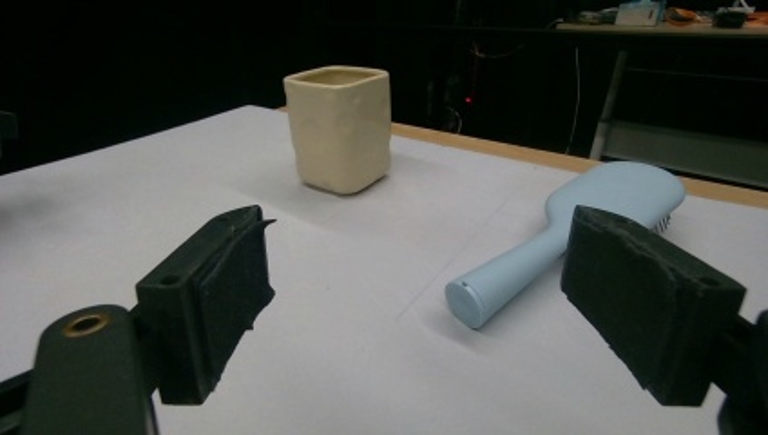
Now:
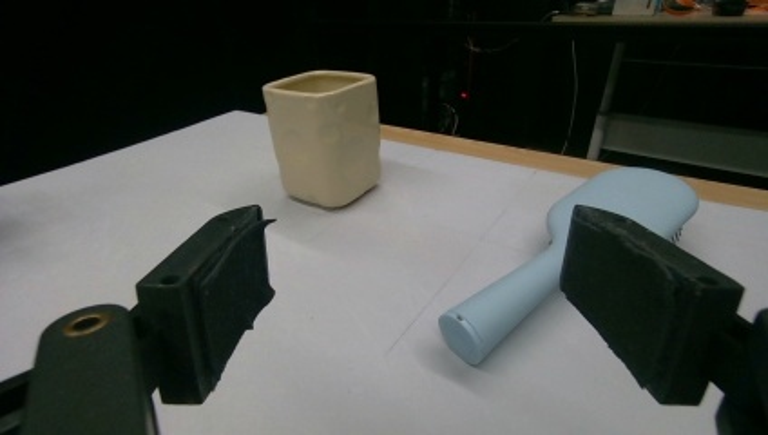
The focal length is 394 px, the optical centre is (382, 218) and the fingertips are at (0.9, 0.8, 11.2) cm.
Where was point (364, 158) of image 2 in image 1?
[377, 149]
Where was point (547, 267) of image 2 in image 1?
[545, 246]
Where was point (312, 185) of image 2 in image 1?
[327, 173]
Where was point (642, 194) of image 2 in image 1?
[632, 187]
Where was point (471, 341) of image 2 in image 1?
[475, 306]
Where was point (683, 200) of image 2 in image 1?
[671, 192]
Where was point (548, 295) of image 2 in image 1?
[544, 271]
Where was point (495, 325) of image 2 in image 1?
[496, 293]
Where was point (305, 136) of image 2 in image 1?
[322, 125]
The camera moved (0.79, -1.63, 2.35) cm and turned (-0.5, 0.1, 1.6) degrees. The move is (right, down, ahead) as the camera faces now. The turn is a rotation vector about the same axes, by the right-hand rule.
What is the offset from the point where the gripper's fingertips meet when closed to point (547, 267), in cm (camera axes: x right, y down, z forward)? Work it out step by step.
Match in image 1: (545, 246)
Lens distortion: small
Corrected for the turn = (545, 246) rotated by (0.5, -0.1, -1.6) degrees = (545, 238)
Disparity in y = 238 − 267 = -29 px
Pixels from centre = 238 − 218 = 20 px
Depth = (focal length × move down − pixels from centre × move ahead) ÷ disparity = (394 × (-1.63) − 20 × 2.35) ÷ (-29) = (-642.22 − 47) ÷ (-29) = -689.22 ÷ (-29) = 23.8 cm
Right of the camera = (x − centre x) × depth ÷ focal length = (547 − 382) × 23.8 ÷ 394 = 10.0 cm
Down from the camera = (y − centre y) × depth ÷ focal length = (267 − 218) × 23.8 ÷ 394 = 3.0 cm
Offset = (right, down, depth) − fingertips = (10.0, 3.0, 23.8) − (0.9, 0.8, 11.2) = (9.1, 2.2, 12.6) cm
If I closed now, would that point be between the fingertips? no
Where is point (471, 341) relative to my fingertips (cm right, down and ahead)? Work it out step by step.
Match in image 1: (475, 306)
Lens distortion: small
Corrected for the turn = (475, 306) rotated by (0.5, -0.1, -1.6) degrees = (476, 300)
Disparity in y = 300 − 341 = -41 px
Pixels from centre = 300 − 218 = 82 px
Depth = (focal length × move down − pixels from centre × move ahead) ÷ disparity = (394 × (-1.63) − 82 × 2.35) ÷ (-41) = (-642.22 − 192.7) ÷ (-41) = -834.92 ÷ (-41) = 20.4 cm
Right of the camera = (x − centre x) × depth ÷ focal length = (471 − 382) × 20.4 ÷ 394 = 4.6 cm
Down from the camera = (y − centre y) × depth ÷ focal length = (341 − 218) × 20.4 ÷ 394 = 6.4 cm
Offset = (right, down, depth) − fingertips = (4.6, 6.4, 20.4) − (0.9, 0.8, 11.2) = (3.7, 5.6, 9.2) cm
If I closed now, would that point be between the fingertips? no
